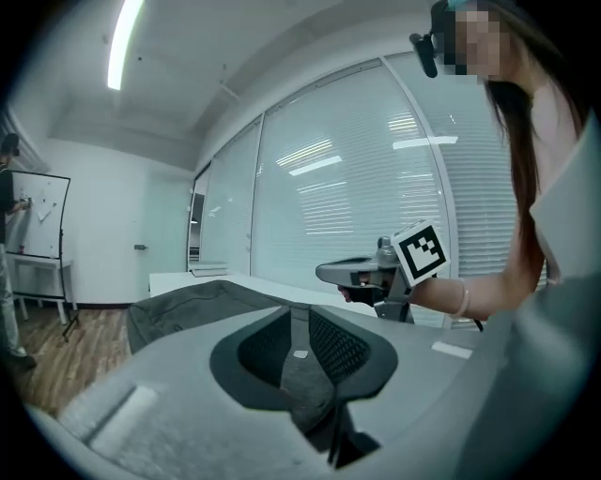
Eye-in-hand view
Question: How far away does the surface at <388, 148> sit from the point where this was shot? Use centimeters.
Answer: 53.2 cm.

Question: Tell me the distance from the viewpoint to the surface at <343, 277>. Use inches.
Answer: 8.2 in.

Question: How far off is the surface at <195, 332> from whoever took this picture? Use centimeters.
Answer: 6.2 cm.

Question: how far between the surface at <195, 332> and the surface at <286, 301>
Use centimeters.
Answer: 33.8 cm.

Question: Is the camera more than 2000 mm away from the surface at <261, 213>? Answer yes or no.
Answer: No.

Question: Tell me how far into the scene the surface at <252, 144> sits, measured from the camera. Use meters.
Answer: 1.173 m.

